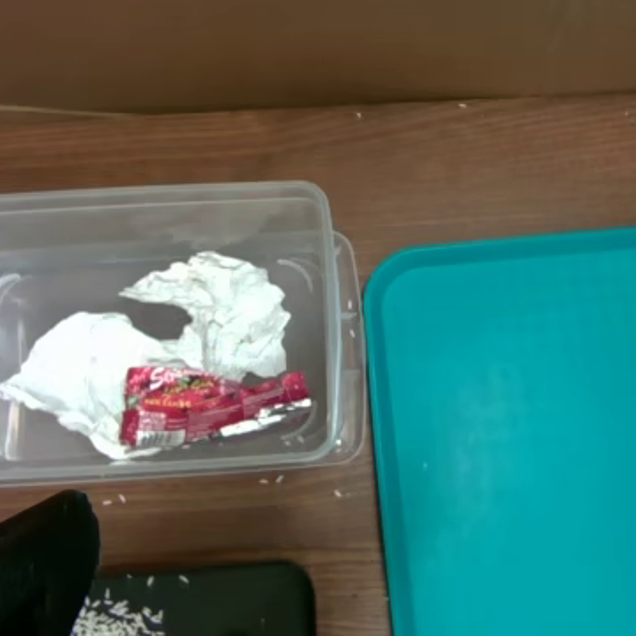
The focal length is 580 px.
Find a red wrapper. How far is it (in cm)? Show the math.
Position in the image: (184, 403)
Endpoints: (126, 407), (283, 407)
Span in the image = 283 - 126 = 157 px
True span ≈ 11.5 cm
Depth = focal length · true span / span in the image = 580 · 11.5 / 157 = 42.5 cm
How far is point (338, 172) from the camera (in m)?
0.505
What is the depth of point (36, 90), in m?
0.491
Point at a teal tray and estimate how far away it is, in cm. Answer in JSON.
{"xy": [573, 407], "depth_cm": 45.0}
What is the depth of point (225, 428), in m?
0.402
